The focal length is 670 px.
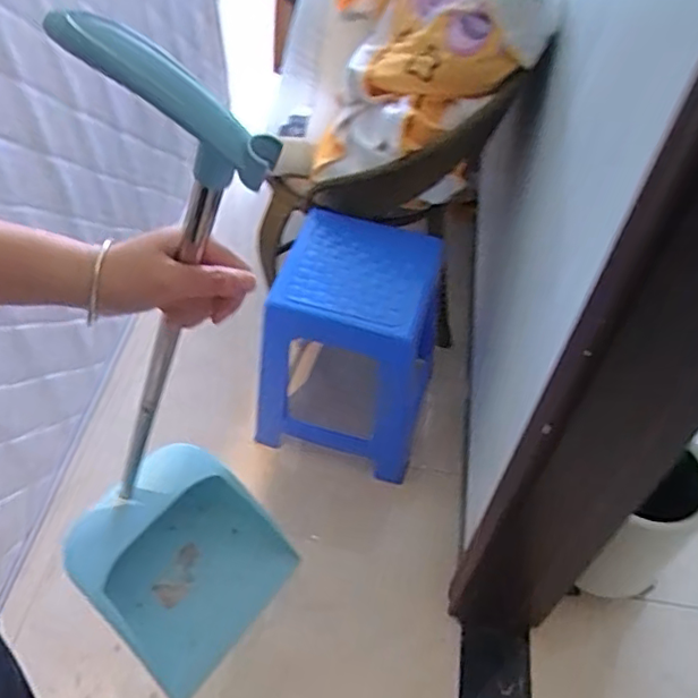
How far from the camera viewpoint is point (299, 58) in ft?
5.03

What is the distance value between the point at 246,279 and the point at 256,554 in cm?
69.0

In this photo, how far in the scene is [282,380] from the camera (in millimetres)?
1377

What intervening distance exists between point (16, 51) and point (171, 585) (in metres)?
0.91

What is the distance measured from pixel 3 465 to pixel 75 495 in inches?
14.40

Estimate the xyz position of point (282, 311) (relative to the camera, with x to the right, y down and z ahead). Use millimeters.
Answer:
(-122, -70, 1243)

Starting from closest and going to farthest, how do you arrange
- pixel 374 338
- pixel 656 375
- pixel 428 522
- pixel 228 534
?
pixel 656 375, pixel 228 534, pixel 374 338, pixel 428 522

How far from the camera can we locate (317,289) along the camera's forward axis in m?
1.26

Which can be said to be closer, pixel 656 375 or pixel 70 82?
pixel 656 375

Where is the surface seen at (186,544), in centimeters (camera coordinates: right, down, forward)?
(-24.7, 29.7, 102.4)

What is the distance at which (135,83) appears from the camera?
349 millimetres

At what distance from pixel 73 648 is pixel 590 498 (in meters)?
0.94

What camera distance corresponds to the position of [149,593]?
982mm

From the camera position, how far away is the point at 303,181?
1430 millimetres

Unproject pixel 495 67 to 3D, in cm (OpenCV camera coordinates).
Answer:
(28.0, -53.6, 128.5)

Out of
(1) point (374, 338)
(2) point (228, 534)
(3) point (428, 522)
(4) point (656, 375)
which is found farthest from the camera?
(3) point (428, 522)

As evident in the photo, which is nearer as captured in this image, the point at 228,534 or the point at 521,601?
the point at 228,534

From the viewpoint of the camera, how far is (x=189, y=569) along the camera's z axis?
1.01 meters

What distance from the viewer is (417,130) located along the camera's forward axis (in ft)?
4.05

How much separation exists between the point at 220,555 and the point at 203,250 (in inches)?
27.25

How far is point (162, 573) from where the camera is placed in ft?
3.26

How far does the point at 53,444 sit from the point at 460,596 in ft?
2.92

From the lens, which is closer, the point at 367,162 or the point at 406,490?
the point at 367,162
